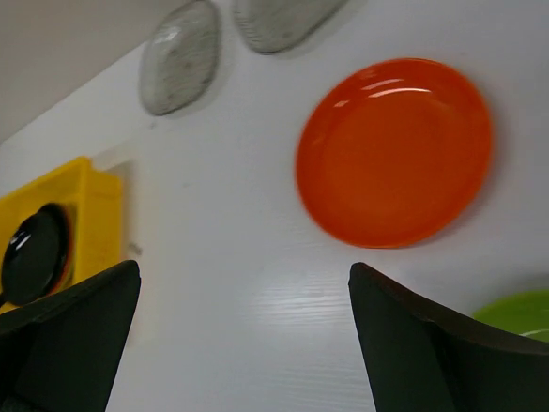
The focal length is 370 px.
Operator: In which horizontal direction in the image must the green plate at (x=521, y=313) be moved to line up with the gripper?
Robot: left
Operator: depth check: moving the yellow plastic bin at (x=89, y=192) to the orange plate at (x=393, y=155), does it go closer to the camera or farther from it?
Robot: closer
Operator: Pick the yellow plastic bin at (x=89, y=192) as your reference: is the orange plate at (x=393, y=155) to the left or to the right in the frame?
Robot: right
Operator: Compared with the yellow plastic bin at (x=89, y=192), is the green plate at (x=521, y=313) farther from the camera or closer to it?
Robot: closer
